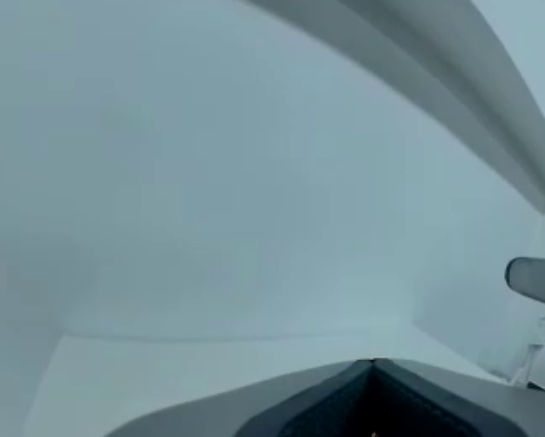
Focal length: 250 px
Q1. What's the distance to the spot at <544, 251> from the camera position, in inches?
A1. 33.1 inches

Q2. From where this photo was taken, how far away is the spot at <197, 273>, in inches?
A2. 17.1 inches

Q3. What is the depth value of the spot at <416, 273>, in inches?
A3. 23.4 inches

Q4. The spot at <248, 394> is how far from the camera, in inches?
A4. 3.0 inches

